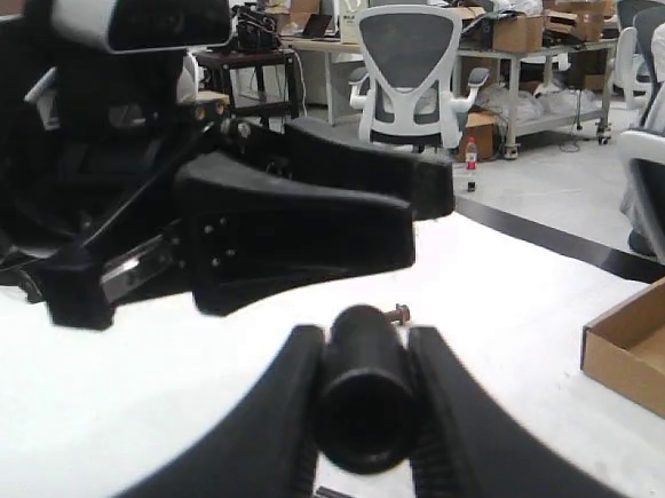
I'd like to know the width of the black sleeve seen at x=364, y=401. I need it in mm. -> Just about 16 mm.
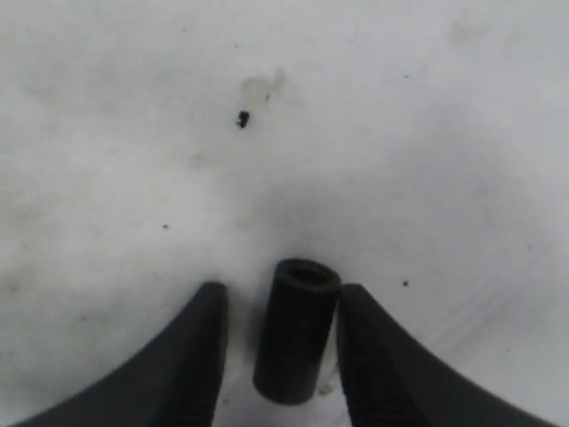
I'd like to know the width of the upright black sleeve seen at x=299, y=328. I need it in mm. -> Just about 18 mm.
